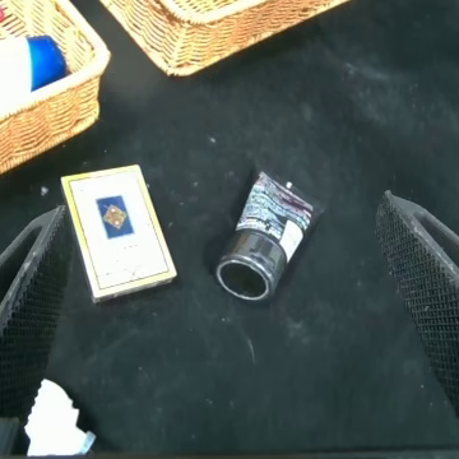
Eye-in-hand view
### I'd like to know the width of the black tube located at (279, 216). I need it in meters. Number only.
0.047

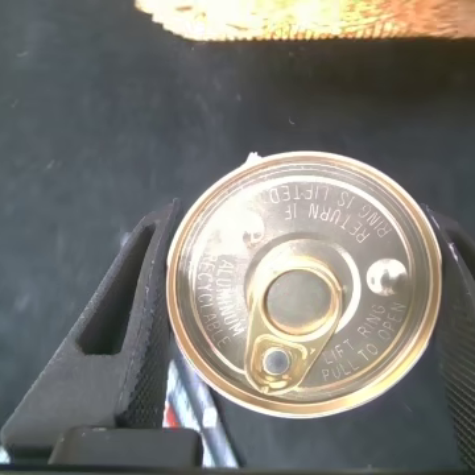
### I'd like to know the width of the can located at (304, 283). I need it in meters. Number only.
0.072

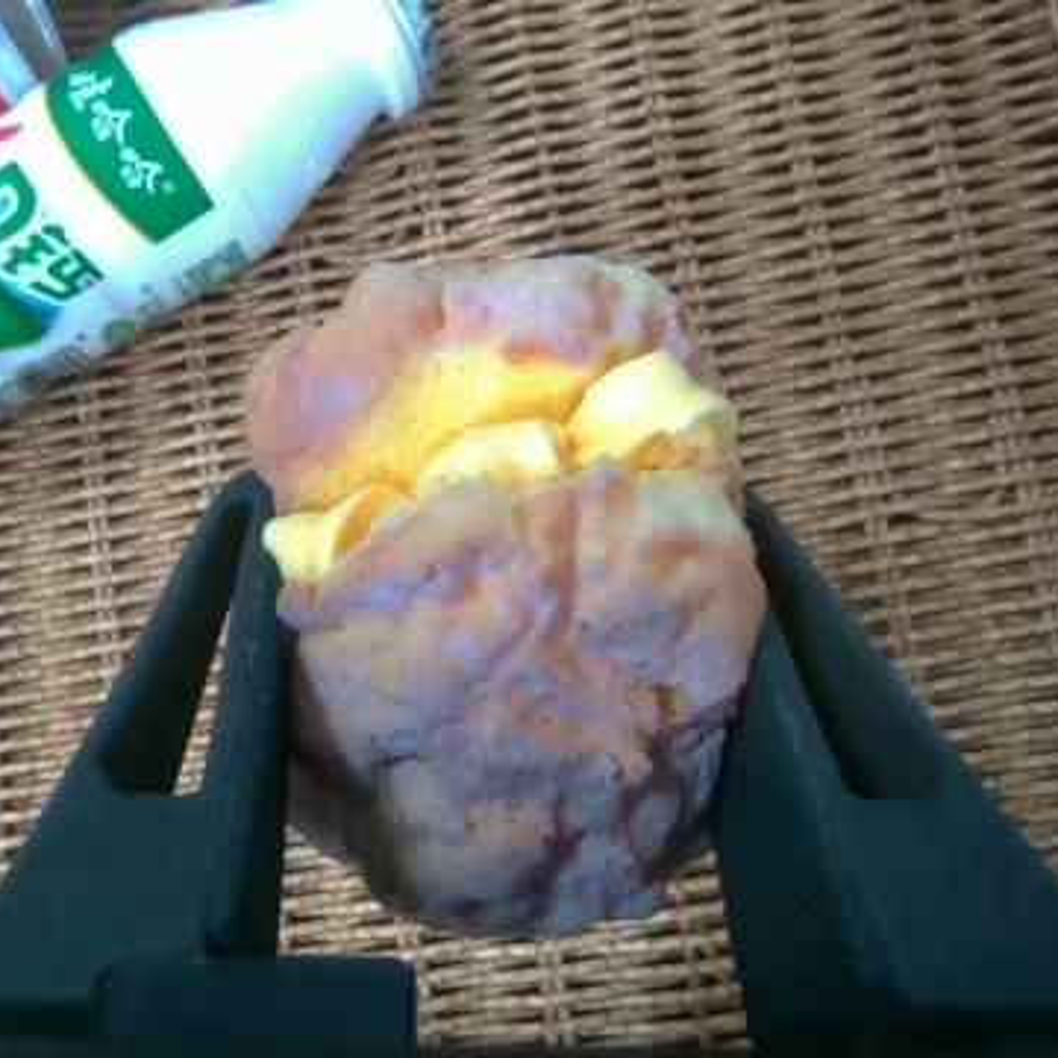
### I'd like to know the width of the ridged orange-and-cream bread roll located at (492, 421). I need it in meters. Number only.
0.051

